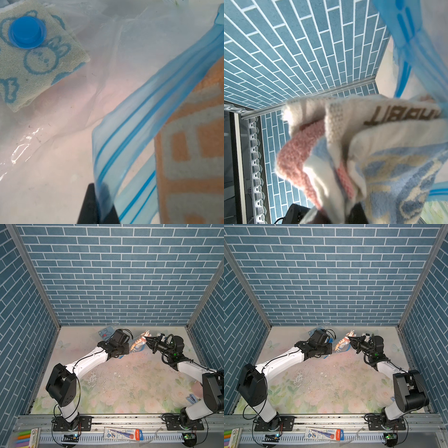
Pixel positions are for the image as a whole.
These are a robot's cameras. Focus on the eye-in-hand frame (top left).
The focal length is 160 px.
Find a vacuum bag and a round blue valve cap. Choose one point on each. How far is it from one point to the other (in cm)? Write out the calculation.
Vacuum bag: at (47, 114), depth: about 24.9 cm
Round blue valve cap: at (27, 32), depth: about 23.0 cm
Offset in the image plane: about 11.5 cm
Depth offset = 24.9 - 23.0 = 1.9 cm
Straight-line distance = sqrt(offset in the image plane^2 + depth offset^2) = sqrt(11.5^2 + 1.9^2) = 11.7 cm
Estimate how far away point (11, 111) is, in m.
0.233
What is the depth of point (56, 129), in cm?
25.0
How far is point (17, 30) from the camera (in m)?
0.228
